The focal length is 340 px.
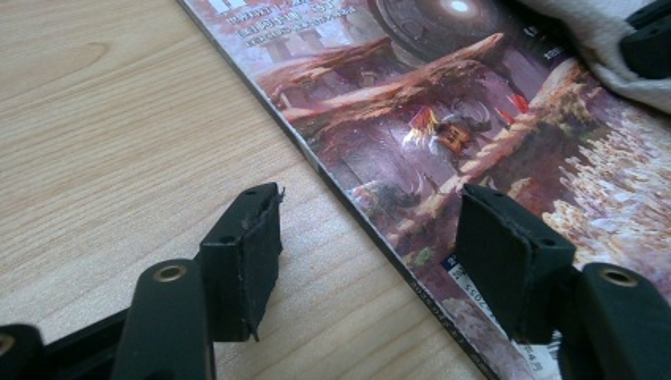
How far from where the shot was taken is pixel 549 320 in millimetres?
66

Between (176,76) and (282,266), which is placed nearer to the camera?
(282,266)

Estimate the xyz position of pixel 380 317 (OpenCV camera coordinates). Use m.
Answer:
(0.013, 0.037, 0.100)

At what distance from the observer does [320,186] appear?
122 millimetres

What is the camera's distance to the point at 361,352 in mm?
95

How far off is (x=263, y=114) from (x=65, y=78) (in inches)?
3.12

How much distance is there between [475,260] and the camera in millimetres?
85

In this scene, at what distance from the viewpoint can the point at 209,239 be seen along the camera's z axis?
0.07 m

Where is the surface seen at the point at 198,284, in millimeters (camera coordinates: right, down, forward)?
(-24, 16, 60)

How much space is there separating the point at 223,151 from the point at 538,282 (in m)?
0.10

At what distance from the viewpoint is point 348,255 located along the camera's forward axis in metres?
0.11

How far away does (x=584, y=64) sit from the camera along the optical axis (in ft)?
0.54

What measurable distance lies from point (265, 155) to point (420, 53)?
88mm

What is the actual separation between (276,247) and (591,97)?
155mm

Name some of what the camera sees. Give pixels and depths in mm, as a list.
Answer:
- bare table (102, 135): 123 mm
- magazine (489, 149): 130 mm

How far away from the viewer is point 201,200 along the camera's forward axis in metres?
0.11

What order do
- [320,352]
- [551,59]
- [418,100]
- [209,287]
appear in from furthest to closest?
[551,59]
[418,100]
[320,352]
[209,287]

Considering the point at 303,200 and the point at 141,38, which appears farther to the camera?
the point at 141,38
